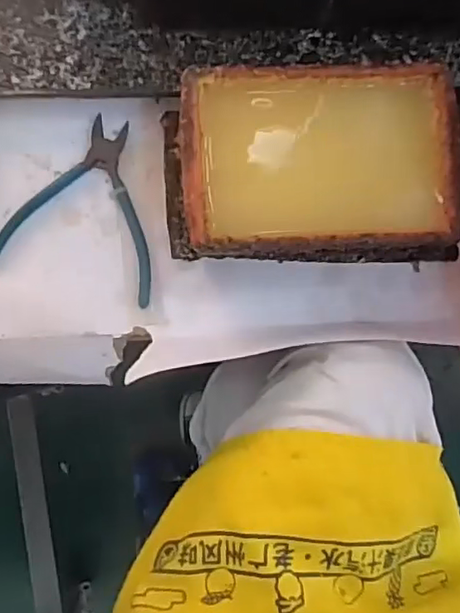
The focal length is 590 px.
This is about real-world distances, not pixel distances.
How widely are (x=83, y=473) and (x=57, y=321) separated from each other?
82.8 cm

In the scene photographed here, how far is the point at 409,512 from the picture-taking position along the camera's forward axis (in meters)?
0.45

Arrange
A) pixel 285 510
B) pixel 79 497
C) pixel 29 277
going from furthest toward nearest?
1. pixel 79 497
2. pixel 29 277
3. pixel 285 510

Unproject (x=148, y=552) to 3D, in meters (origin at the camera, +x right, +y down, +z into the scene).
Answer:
(-0.065, 0.196, 0.476)

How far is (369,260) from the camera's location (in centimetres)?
48.5

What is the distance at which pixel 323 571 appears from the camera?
0.42 meters

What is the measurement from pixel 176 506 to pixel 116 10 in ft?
1.33

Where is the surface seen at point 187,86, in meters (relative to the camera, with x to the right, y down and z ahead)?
(-0.030, -0.155, 0.419)

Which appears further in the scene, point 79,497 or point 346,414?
point 79,497

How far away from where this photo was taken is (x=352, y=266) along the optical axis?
48.7 centimetres

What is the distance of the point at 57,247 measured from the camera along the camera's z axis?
46.4cm

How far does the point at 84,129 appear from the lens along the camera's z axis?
1.549 feet

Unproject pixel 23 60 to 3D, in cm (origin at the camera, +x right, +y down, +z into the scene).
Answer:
(-16.5, -19.7, 47.3)

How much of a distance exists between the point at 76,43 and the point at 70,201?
12.9 centimetres

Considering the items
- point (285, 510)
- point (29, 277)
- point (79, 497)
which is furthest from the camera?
point (79, 497)

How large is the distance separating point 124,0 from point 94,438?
912 mm

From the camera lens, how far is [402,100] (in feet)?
1.43

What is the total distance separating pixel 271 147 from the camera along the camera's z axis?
427mm

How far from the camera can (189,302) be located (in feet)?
1.53

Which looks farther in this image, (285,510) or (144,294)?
(144,294)

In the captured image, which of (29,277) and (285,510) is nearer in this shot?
(285,510)

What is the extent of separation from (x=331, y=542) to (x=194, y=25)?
1.362 feet

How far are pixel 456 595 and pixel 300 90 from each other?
413 millimetres
